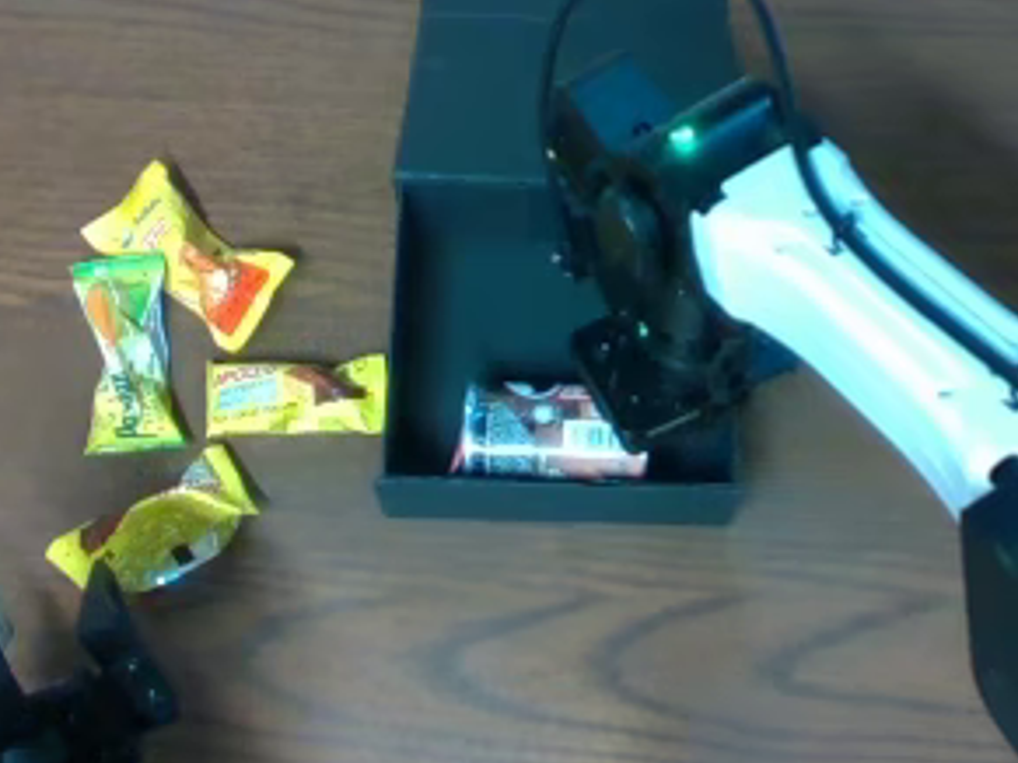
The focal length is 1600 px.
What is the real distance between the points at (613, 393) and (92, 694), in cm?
27.7
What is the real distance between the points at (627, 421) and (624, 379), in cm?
2.3
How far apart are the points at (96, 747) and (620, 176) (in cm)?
35.2
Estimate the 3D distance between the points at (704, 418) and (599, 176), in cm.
14.0
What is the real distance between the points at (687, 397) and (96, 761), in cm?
32.4
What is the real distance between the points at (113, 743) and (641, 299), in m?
0.317
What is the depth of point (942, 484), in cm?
54.2
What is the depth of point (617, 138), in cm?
69.5
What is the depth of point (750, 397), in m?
0.802
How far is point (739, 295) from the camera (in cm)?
61.4
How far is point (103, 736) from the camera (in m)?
0.723
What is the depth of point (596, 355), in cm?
78.6
